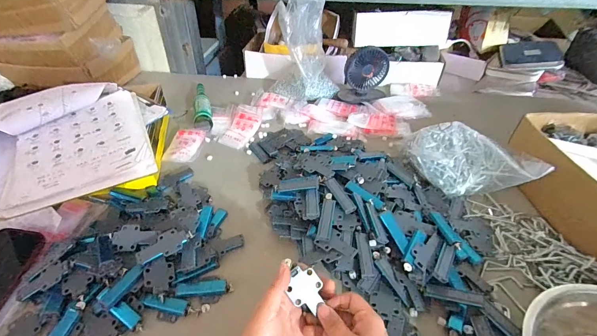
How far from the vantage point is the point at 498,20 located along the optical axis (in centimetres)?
107.3

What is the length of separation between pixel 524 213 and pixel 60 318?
0.795m

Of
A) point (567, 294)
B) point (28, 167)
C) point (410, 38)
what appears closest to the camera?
point (567, 294)

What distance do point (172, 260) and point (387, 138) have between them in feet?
1.869

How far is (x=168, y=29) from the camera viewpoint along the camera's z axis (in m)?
0.992

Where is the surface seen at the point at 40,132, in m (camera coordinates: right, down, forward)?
(-0.513, -0.071, 0.572)

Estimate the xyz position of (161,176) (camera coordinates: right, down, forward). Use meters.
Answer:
(-0.302, 0.018, 0.653)

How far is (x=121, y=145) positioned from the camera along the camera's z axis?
0.550 m

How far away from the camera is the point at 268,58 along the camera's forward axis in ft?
3.247

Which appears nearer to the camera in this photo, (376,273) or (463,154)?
(376,273)

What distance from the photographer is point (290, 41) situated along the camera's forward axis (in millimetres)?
808

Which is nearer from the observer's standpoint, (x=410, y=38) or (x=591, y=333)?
(x=591, y=333)

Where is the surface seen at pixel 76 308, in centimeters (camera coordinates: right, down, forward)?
(-32.1, 20.2, 42.5)

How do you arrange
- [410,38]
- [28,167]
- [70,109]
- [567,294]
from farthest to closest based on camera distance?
[410,38] → [70,109] → [28,167] → [567,294]

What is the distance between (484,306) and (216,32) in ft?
4.573

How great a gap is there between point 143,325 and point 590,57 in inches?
72.57

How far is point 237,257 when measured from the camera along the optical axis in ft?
1.692

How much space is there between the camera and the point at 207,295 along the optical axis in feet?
1.516

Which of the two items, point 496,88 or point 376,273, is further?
point 496,88

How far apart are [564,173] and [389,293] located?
1.272ft

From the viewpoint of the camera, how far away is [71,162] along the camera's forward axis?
0.509 meters

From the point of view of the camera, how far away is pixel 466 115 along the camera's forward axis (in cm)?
109.6

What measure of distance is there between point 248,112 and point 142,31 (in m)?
0.531
